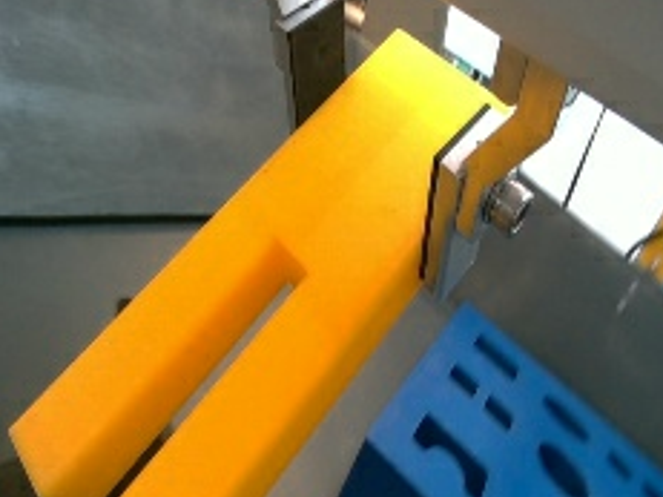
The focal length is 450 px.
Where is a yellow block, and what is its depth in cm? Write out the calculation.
Position in the image: (337, 214)
Edges: (165, 270), (335, 396)
Apparent size = √((335 − 165)² + (396 − 270)²) = 212 px
Physical size ≈ 5.2 cm
Depth = focal length × physical size / apparent size = 450 × 5.2 / 212 = 11.0 cm
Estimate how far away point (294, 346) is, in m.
0.108
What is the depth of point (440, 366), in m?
0.362
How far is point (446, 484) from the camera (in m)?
0.275
